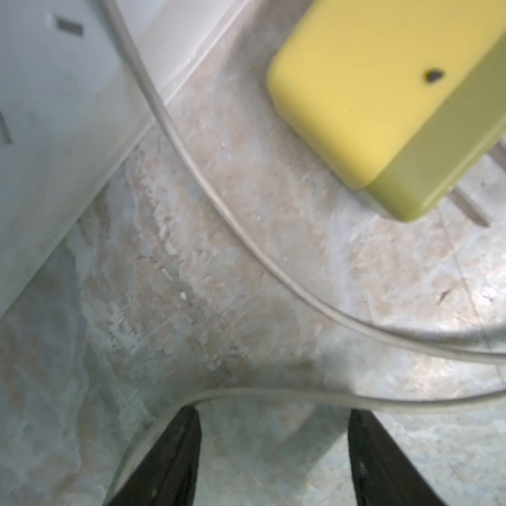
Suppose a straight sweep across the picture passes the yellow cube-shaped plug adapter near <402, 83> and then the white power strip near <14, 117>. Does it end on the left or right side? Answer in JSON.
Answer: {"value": "left"}
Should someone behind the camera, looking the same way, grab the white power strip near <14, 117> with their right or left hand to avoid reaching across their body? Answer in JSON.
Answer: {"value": "left"}
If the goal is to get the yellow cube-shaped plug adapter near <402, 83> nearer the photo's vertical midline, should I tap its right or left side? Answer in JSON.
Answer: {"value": "right"}
